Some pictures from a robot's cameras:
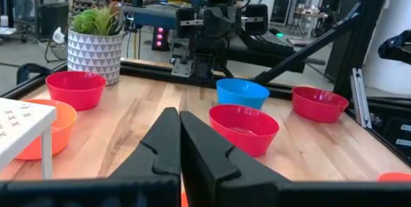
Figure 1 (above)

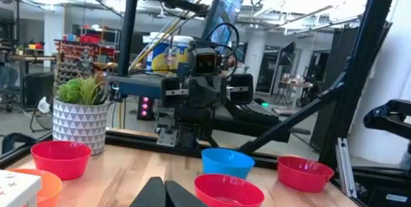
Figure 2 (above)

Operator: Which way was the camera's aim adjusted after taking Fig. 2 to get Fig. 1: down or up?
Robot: down
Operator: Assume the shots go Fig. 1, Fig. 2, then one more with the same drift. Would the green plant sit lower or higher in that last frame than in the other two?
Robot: lower
